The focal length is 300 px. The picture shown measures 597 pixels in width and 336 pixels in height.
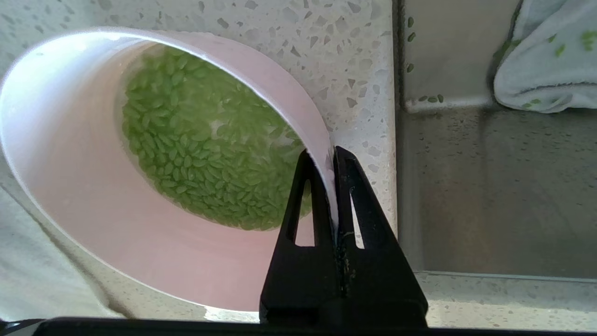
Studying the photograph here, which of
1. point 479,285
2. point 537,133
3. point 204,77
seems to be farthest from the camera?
point 537,133

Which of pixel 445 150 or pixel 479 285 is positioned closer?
pixel 479 285

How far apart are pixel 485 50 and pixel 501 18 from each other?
0.03 meters

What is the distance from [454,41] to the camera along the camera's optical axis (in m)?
0.28

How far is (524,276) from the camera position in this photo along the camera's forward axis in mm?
186

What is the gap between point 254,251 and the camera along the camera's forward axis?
181 millimetres

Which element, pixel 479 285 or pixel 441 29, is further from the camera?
pixel 441 29

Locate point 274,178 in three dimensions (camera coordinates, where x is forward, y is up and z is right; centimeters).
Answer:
(16.6, -0.5, -1.3)

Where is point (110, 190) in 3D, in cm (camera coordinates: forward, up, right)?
(16.4, -1.2, -10.3)

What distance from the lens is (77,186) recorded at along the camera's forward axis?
0.490ft

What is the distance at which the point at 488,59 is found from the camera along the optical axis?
28.7cm

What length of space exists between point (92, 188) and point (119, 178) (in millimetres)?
14

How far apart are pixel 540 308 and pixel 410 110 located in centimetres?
20.9

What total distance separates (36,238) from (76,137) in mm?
157

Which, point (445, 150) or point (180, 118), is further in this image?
point (445, 150)

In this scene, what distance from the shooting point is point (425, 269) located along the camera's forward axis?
195 mm

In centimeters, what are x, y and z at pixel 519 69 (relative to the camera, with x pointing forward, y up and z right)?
(27.8, 9.2, 20.6)

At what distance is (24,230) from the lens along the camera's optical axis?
0.24m

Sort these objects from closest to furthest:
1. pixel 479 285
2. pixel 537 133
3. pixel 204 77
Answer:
pixel 204 77, pixel 479 285, pixel 537 133

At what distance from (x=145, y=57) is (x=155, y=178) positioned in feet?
0.23

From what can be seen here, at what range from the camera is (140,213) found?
0.17 meters

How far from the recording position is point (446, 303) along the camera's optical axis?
0.19 meters

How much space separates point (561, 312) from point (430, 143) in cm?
15.9
